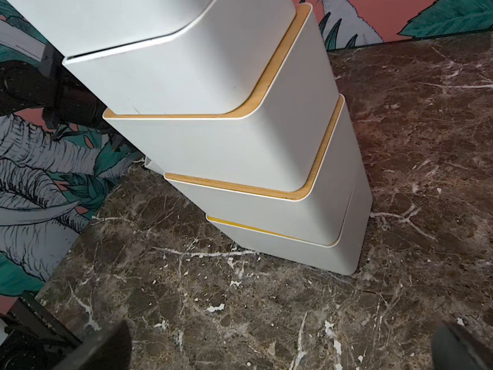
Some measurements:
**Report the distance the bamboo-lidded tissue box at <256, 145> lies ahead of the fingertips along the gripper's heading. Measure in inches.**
5.9 inches ahead.

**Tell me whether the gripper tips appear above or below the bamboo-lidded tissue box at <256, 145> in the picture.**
In the picture, the gripper tips are below the bamboo-lidded tissue box at <256, 145>.

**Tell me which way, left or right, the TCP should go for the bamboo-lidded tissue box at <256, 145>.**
From what I can see, left.

